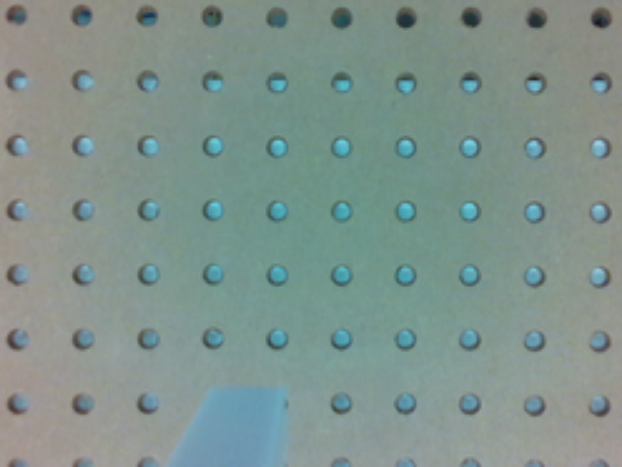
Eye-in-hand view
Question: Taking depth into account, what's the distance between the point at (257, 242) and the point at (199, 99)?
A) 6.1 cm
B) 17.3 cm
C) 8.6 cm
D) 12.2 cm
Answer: A

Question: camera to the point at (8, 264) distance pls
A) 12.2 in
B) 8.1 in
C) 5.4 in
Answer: A

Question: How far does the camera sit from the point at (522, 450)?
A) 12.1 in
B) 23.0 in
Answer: A

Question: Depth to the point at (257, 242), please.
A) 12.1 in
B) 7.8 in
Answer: A

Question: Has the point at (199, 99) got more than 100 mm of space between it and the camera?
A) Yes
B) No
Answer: A

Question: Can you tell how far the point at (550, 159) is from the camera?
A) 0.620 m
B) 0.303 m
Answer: B

